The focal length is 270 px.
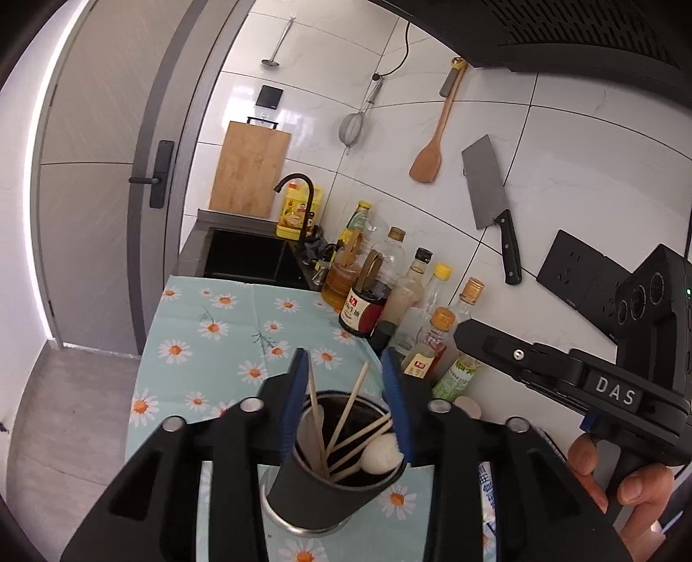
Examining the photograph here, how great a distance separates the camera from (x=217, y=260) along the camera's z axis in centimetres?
97.6

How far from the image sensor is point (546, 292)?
32.2cm

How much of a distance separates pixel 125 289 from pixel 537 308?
1.50 metres

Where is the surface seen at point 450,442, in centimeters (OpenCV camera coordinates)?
(2.9, 4.3, 6.2)

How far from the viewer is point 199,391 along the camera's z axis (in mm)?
338

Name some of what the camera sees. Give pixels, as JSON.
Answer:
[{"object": "glossy white wall tiles", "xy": [584, 173]}]

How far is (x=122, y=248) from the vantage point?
0.87 m

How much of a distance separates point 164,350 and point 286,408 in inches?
16.44

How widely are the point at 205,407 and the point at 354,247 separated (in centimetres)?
49.4

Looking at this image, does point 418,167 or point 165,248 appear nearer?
point 418,167

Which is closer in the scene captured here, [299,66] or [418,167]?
[418,167]

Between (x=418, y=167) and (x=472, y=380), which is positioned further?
(x=418, y=167)

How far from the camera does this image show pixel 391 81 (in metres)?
0.75

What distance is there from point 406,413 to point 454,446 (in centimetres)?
2.2

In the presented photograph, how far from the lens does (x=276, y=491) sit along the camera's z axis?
19.6cm

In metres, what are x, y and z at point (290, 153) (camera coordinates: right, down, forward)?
(-0.228, -0.546, 0.958)

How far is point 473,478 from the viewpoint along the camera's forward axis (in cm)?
4.9

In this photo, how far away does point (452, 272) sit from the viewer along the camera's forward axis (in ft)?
1.64
